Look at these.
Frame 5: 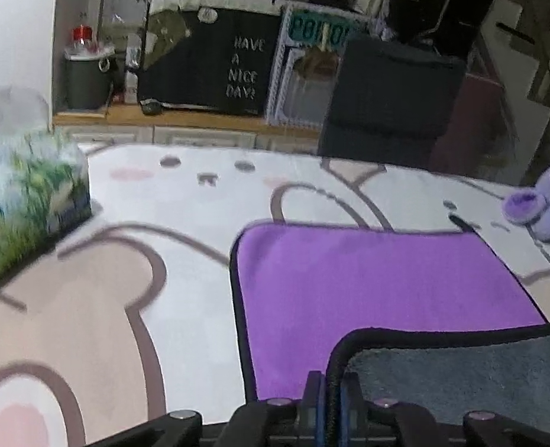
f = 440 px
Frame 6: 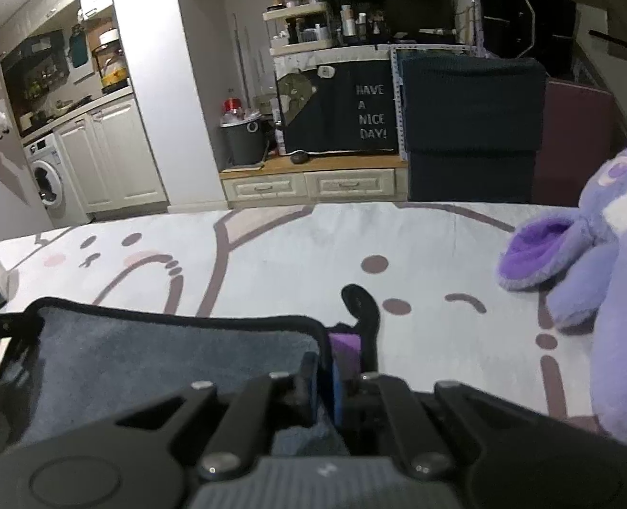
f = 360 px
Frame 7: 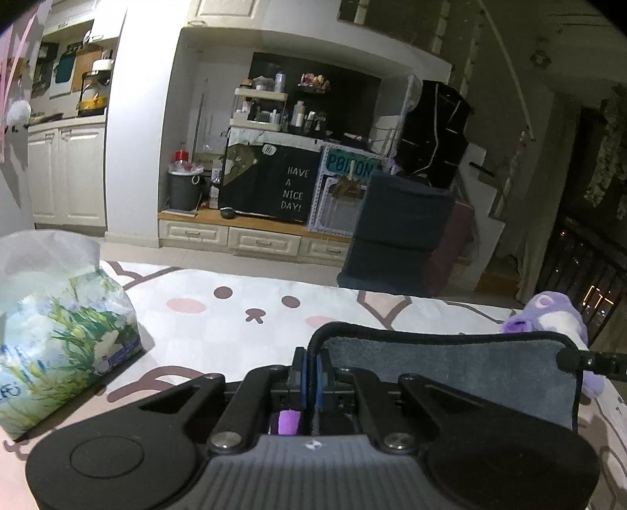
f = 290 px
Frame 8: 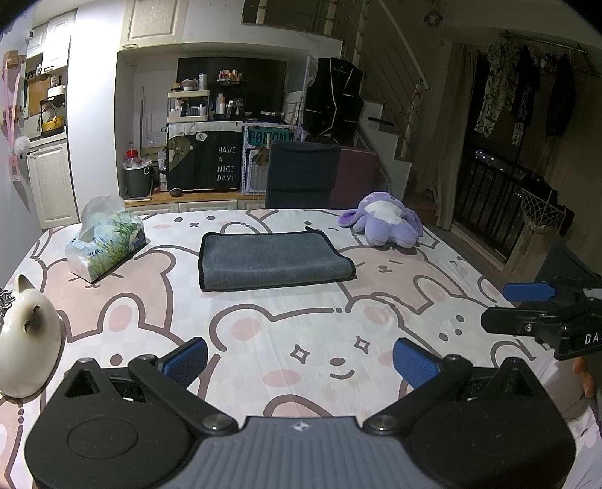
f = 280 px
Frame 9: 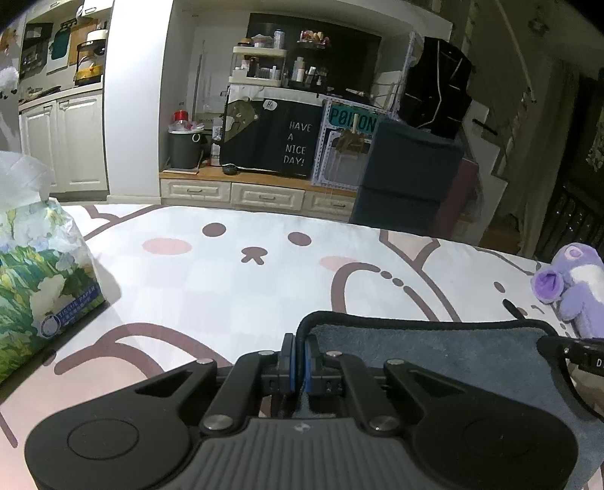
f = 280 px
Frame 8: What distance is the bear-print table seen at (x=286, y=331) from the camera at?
Looks like 430 mm.

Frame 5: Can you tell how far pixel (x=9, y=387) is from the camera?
Pixel (x=9, y=387) sits about 231 mm away.

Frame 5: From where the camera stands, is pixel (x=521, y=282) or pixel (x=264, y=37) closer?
That's pixel (x=521, y=282).

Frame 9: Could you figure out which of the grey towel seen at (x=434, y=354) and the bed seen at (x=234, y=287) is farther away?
The bed.

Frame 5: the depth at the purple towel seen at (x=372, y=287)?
364 mm.

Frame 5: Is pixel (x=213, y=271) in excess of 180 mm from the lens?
yes

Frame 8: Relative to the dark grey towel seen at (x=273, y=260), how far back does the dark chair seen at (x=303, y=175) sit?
Estimated 824 mm.

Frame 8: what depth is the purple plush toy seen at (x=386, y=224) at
About 680 mm from the camera.

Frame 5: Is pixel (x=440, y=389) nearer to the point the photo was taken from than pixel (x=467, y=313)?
yes

